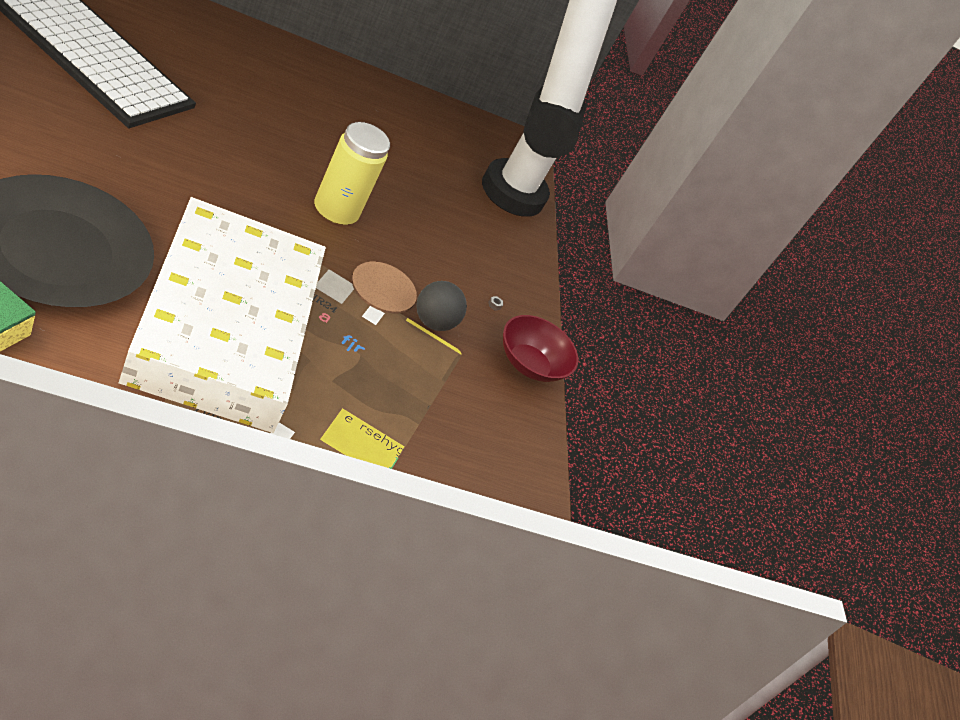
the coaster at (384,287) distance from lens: 1.6 meters
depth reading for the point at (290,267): 1.5 meters
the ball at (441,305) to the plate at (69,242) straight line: 0.5 meters
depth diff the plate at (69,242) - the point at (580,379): -1.4 meters
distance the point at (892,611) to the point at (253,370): 2.0 meters
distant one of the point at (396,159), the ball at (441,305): the point at (396,159)
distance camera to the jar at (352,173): 1.6 meters
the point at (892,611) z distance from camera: 2.7 meters
